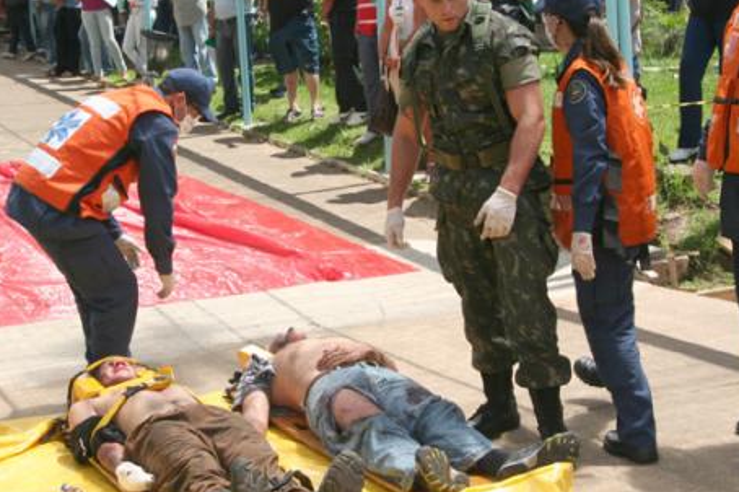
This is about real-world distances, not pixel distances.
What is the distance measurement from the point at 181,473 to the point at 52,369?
8.01ft

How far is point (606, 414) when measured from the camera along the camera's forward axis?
588 cm

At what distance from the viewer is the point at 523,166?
16.6ft

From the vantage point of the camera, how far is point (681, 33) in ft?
54.0

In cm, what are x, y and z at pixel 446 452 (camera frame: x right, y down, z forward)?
(27, 72, 495)

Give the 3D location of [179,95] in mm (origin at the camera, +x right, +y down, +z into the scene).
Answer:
(-801, -636, 5924)

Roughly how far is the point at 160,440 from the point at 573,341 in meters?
2.85

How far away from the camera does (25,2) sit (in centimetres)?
2082

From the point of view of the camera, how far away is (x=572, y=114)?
507cm

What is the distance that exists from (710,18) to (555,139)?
463 cm

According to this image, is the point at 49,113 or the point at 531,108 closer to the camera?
the point at 531,108

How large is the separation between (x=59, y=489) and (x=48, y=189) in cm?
132

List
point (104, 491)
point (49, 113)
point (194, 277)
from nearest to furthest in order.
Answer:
point (104, 491), point (194, 277), point (49, 113)

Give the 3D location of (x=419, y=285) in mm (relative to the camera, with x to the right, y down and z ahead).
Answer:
(296, 238, 8441)

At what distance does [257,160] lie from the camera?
12.6m

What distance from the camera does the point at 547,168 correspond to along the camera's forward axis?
17.9 feet

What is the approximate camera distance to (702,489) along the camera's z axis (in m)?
4.93

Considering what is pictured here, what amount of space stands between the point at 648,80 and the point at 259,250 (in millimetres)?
6091

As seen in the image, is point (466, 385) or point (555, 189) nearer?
point (555, 189)

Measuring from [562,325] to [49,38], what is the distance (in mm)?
13719

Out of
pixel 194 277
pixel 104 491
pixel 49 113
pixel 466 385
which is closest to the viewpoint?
pixel 104 491

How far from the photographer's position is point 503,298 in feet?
17.3

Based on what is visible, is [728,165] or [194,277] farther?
[194,277]
